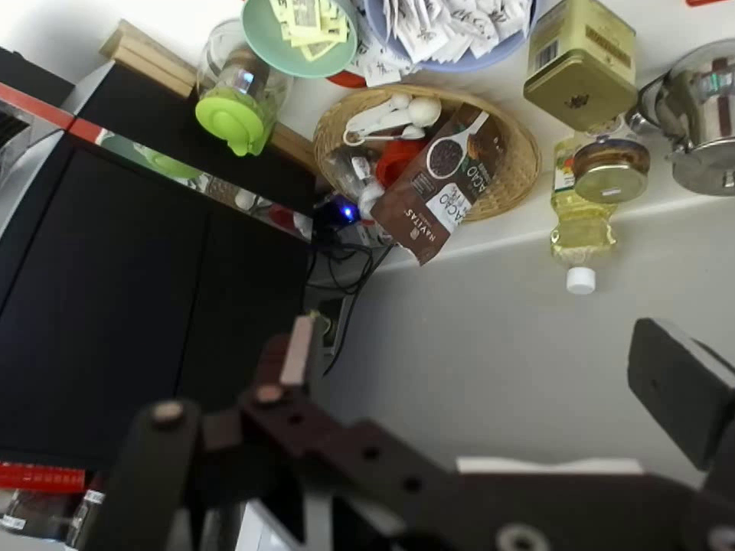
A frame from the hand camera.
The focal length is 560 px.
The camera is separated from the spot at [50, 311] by 21.3 in.
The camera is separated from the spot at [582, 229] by 26.9 in.
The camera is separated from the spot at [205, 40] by 27.1 in.
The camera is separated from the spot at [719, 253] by 24.3 in.
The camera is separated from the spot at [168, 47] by 27.9 in.
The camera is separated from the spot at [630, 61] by 22.3 in.
